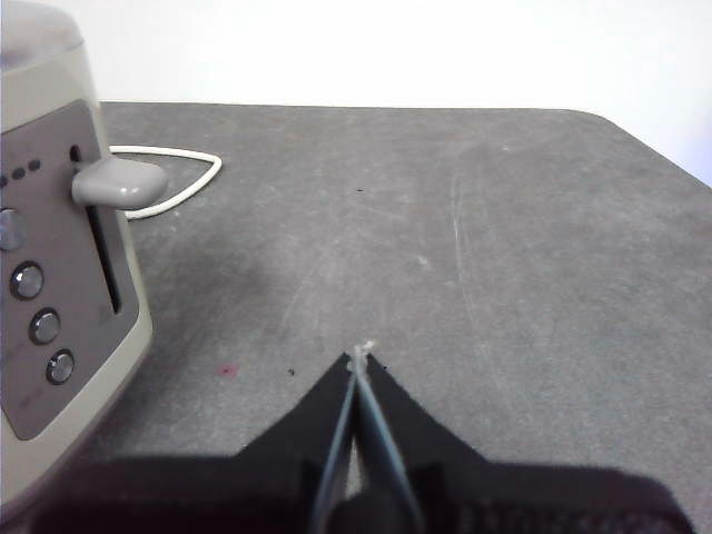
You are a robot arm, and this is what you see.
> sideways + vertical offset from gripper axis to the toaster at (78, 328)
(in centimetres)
Shift 11.8 cm to the left and 2.7 cm down.
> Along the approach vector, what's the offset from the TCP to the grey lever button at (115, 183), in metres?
Looks like 0.081 m.
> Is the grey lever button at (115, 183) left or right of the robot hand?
Left, no doubt.
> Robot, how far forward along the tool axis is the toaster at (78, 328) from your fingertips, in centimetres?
7.0 cm.
